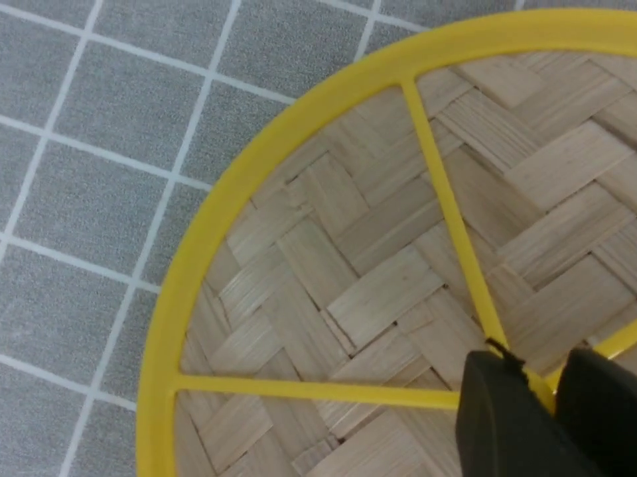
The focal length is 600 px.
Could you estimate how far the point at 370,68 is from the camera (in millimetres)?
199

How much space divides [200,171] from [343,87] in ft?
0.204

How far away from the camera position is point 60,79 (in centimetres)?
22.7

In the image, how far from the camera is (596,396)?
10.1 centimetres

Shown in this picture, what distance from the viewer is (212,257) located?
0.191 metres

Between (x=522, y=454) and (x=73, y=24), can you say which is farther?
(x=73, y=24)

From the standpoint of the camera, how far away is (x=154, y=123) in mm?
225

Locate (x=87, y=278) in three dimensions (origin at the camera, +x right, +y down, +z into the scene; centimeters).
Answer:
(-8.5, 1.5, 21.8)

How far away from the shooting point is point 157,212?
0.221 metres

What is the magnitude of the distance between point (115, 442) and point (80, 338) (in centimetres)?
3.9

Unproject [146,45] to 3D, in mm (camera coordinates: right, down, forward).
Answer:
(-66, -74, 229)

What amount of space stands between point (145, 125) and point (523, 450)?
183 millimetres

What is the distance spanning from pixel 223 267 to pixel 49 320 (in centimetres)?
7.5

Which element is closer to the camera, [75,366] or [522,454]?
[522,454]

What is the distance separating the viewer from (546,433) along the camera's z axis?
89 millimetres

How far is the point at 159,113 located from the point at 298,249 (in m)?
0.083

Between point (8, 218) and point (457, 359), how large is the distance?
0.551 ft

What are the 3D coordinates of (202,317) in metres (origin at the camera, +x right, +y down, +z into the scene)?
(-0.037, 0.025, 0.188)

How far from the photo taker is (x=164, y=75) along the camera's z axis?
228 mm

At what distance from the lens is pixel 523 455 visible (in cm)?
8.5

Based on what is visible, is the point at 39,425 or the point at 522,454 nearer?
the point at 522,454
